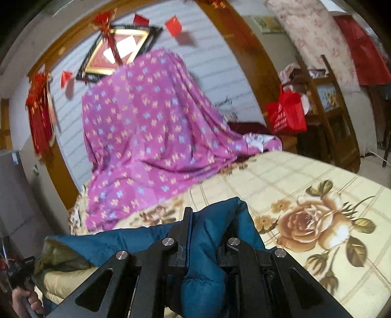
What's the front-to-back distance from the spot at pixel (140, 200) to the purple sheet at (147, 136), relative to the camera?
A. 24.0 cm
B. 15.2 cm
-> B
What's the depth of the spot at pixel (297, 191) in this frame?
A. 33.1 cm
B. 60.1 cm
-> A
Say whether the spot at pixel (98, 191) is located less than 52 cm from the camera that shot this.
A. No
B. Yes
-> A
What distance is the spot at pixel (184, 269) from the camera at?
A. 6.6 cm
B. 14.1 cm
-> A
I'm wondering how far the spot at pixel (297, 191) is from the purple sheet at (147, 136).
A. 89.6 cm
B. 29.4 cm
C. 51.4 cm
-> A
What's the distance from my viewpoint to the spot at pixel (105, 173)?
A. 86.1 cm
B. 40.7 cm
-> A
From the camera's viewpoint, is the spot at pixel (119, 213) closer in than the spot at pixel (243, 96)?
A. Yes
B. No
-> A
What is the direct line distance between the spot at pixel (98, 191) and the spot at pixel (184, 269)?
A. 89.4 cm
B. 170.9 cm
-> A
